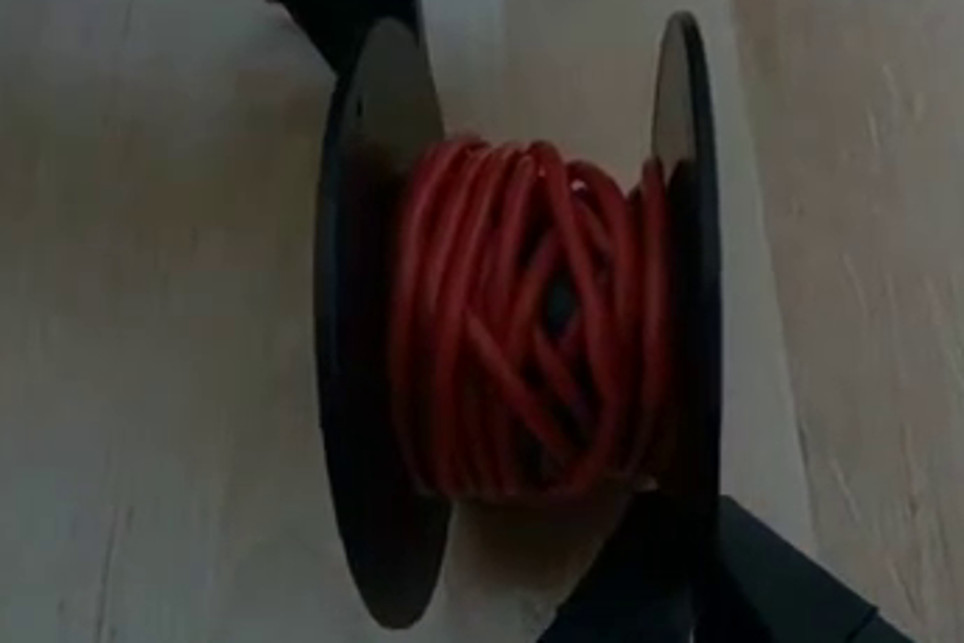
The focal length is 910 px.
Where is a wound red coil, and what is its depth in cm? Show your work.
Position in the image: (532, 395)
Edges: (530, 143), (530, 499)
Apparent span = 499 − 143 = 356 px
Actual span ≈ 3.9 cm
Distance from the camera = focal length × actual span ÷ apparent span = 910 × 3.9 ÷ 356 = 10.0 cm
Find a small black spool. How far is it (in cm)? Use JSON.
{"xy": [384, 129], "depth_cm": 10.0}
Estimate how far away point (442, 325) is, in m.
0.092
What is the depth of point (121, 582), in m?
0.125
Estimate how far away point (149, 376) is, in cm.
13.8
